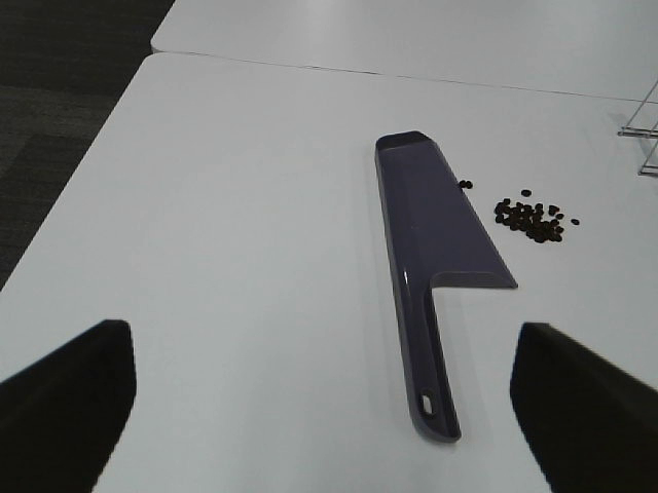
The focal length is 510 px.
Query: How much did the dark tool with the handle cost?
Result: I can't tell what it cost from a photo.
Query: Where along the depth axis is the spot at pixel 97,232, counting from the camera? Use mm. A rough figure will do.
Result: It's roughly 444 mm from the lens.
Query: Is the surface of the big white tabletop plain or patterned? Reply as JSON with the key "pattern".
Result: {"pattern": "plain"}
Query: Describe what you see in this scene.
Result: A mostly empty white tabletop fills the view, with a dark, flat, cleaver-shaped tool lying on it. Beside the tool is a small scattered pile of dark brown bits, and part of a metal wire object shows at the right edge. Two black, rounded shapes, probably the gripper's fingers, reach in from the bottom corners.
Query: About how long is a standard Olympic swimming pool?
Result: An Olympic swimming pool is 50 metres long.
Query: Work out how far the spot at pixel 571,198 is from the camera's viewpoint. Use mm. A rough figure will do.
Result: It's 513 mm away.
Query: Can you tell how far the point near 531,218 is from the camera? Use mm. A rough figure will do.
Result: I'd say 491 mm.
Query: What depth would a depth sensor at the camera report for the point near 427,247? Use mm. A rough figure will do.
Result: 453 mm, roughly.
